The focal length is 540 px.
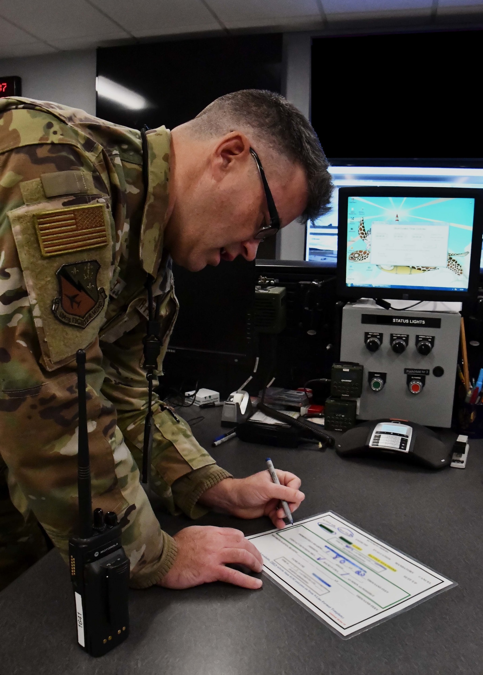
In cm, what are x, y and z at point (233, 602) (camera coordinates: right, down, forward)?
(-1, 37, 76)

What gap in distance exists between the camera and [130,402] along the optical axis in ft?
3.60

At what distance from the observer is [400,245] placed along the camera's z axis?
1.45 m

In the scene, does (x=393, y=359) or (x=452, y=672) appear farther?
(x=393, y=359)

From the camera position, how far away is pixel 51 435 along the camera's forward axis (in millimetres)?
692

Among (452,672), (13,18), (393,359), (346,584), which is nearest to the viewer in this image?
(452,672)

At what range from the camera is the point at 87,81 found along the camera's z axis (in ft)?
15.5

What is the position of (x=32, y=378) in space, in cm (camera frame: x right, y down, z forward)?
(-26, 5, 67)

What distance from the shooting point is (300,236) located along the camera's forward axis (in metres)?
4.21

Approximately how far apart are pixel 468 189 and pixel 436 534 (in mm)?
846

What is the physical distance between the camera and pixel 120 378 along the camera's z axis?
1095 millimetres

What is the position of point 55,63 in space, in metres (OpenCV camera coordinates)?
(-1.65, -2.44, 4.80)

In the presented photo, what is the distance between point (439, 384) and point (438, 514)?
1.59 ft

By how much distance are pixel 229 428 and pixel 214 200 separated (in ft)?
2.37

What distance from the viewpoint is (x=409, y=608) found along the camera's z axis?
75 cm

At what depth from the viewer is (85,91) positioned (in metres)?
4.75

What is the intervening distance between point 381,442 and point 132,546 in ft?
2.25

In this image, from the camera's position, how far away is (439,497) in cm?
109

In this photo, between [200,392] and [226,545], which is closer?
[226,545]

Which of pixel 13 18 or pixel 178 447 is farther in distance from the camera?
pixel 13 18

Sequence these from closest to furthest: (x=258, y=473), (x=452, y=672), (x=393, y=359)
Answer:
1. (x=452, y=672)
2. (x=258, y=473)
3. (x=393, y=359)

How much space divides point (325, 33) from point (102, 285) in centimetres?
401

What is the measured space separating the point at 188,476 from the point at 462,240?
0.92 meters
